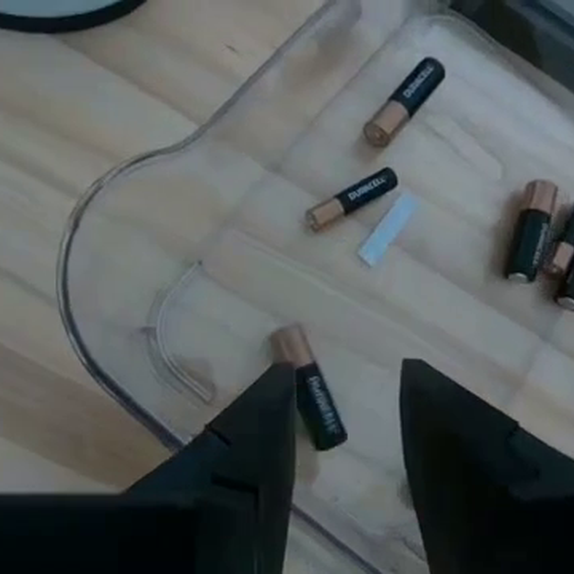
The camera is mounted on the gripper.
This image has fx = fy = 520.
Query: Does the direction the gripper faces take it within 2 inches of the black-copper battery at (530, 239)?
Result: No.
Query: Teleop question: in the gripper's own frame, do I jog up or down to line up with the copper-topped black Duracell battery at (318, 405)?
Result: Down.
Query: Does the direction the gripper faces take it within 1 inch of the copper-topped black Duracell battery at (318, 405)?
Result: No.
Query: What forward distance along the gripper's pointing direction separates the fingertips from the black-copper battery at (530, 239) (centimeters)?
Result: Approximately 13.7 centimeters.
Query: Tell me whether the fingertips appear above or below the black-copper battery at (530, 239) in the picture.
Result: Below.
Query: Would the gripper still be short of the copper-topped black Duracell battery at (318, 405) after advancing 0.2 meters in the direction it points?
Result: No.
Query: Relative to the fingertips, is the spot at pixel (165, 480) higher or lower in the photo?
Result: Lower.
